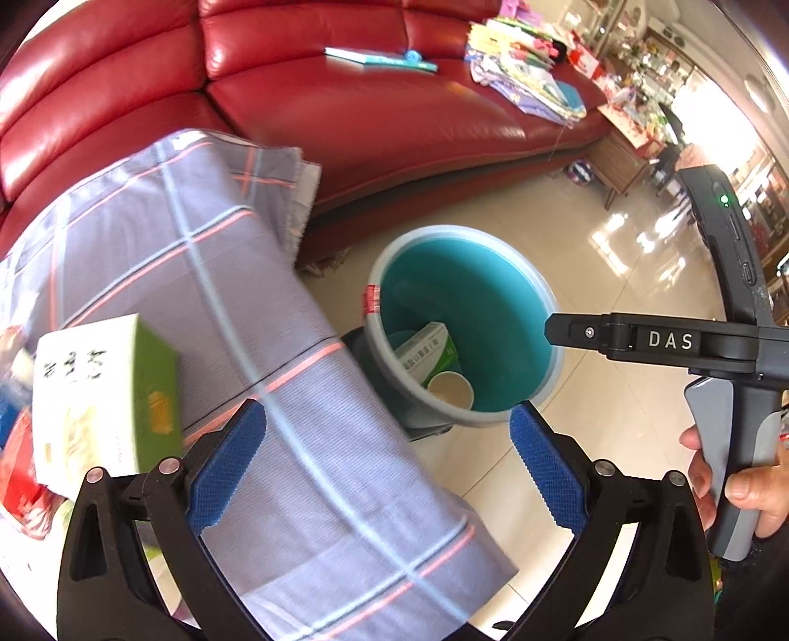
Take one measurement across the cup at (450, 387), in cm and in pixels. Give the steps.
True size ≈ 7.2 cm
Edge pixels: (432, 378), (474, 399)
Apparent size = √((474 − 432)² + (399 − 378)²) = 47 px
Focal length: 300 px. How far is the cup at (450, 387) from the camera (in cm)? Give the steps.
Distance = focal length × true size / apparent size = 300 × 7.2 / 47 = 46.0 cm
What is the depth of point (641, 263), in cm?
124.0
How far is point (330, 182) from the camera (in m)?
0.45
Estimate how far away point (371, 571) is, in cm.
14.3
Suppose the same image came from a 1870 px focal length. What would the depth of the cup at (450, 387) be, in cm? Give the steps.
Distance = focal length × true size / apparent size = 1870 × 7.2 / 47 = 286.5 cm
